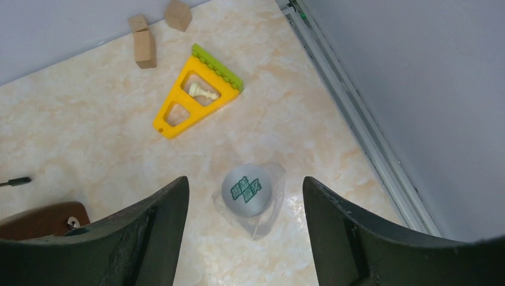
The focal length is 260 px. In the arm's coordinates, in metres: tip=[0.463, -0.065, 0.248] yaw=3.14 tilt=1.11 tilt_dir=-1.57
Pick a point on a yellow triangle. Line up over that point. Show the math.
Yellow triangle: at (197, 98)
Going straight down, the gripper lands at: (249, 197)
Offset right in the picture ≈ -0.082 m
Offset up in the picture ≈ 0.149 m
Picture right, in the arm's axes = (cos(yaw), sin(yaw)) = (cos(3.14), sin(3.14)) = (-1.000, 0.002)
Picture up, in the arm's axes = (-sin(yaw), cos(yaw)) = (-0.002, -1.000)
Move = offset right · picture right + offset up · picture up = -0.082 · (-1.000, 0.002) + 0.149 · (-0.002, -1.000) = (0.082, -0.149) m
New position = tip + move = (0.463, -0.065) + (0.082, -0.149) = (0.545, -0.214) m
Distance to move = √(0.082² + (-0.149)²) = 0.170 m
Lined up before the move (within 0.02 m)? 0.170 ≥ 0.02, so no
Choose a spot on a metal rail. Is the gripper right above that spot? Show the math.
Metal rail: at (352, 119)
Going straight down, the gripper lands at: (249, 197)
Offset right in the picture ≈ 0.162 m
Offset up in the picture ≈ 0.122 m
Picture right, in the arm's axes = (cos(yaw), sin(yaw)) = (cos(3.14), sin(3.14)) = (-1.000, 0.002)
Picture up, in the arm's axes = (-sin(yaw), cos(yaw)) = (-0.002, -1.000)
Move = offset right · picture right + offset up · picture up = 0.162 · (-1.000, 0.002) + 0.122 · (-0.002, -1.000) = (-0.162, -0.122) m
New position = tip + move = (0.463, -0.065) + (-0.162, -0.122) = (0.301, -0.187) m
Distance to move = √((-0.162)² + (-0.122)²) = 0.203 m
Lined up (within 0.02 m)? 0.203 ≥ 0.02, so no
